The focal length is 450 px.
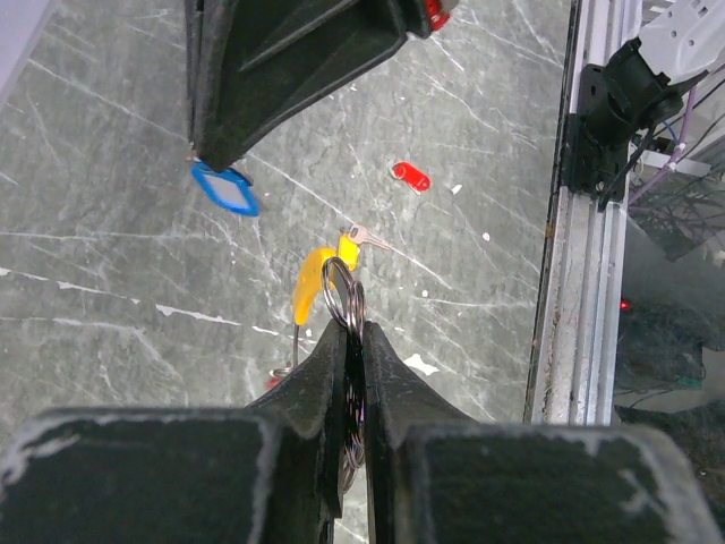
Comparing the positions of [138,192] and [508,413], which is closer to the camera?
[508,413]

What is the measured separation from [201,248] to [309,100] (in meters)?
0.41

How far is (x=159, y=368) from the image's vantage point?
486mm

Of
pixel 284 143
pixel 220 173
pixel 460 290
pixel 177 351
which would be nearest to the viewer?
pixel 220 173

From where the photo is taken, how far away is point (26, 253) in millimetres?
512

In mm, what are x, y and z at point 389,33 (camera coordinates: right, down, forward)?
(9, -79, 145)

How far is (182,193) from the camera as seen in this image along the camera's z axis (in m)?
0.54

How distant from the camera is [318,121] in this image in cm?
57.7

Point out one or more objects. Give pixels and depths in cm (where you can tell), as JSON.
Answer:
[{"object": "silvery keyring", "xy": [341, 292]}, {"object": "blue tag", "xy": [227, 189], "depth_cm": 16.8}, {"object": "metal frame rail", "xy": [573, 272], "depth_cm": 54.1}]

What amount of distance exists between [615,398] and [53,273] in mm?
663

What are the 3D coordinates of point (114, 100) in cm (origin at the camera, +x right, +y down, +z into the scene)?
(-32.0, -22.7, 57.0)

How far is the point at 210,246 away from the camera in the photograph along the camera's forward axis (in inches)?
20.68

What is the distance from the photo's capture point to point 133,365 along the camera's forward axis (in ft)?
1.59

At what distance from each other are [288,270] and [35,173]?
336mm

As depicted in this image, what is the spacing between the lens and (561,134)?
1.945 ft

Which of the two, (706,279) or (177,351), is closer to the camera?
(177,351)

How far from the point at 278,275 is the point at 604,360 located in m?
0.39

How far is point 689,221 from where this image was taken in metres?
0.57
